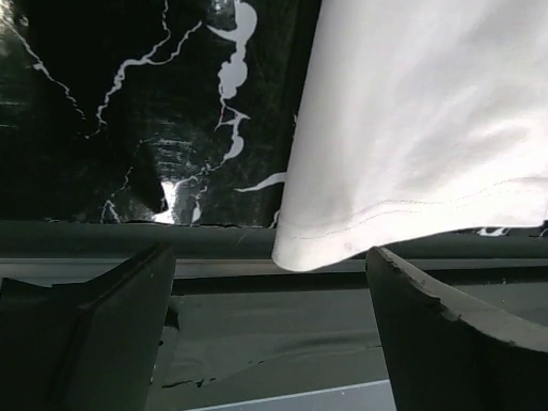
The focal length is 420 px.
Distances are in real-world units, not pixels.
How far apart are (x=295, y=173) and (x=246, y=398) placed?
19.6 centimetres

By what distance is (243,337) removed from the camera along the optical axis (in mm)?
229

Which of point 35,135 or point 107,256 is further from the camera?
point 107,256

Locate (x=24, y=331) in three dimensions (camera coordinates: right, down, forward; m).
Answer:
(-0.041, 0.021, 0.068)

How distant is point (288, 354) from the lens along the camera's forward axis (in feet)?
0.846

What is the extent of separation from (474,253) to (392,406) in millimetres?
215

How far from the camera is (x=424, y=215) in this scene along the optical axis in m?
0.180

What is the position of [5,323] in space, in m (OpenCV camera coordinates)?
(-0.048, 0.021, 0.074)

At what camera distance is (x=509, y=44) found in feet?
0.474

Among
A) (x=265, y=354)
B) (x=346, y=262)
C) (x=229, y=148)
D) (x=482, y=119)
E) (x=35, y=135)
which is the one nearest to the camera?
(x=35, y=135)

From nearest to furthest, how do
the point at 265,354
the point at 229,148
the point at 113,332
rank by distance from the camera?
the point at 113,332, the point at 229,148, the point at 265,354

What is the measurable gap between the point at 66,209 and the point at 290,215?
0.080 metres

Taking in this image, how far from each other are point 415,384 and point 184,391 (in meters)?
0.184

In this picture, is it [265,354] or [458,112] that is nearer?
[458,112]

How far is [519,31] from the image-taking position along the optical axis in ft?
0.467

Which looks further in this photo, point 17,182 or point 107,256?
point 107,256

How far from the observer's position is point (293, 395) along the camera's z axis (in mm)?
304

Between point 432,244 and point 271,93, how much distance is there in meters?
0.137

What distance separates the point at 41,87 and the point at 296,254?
0.105m

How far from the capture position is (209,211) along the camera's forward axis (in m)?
0.161

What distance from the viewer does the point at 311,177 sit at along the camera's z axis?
155mm

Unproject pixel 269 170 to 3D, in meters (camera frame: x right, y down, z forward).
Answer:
(-0.002, -0.013, 0.155)

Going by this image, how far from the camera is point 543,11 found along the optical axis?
13.9 centimetres
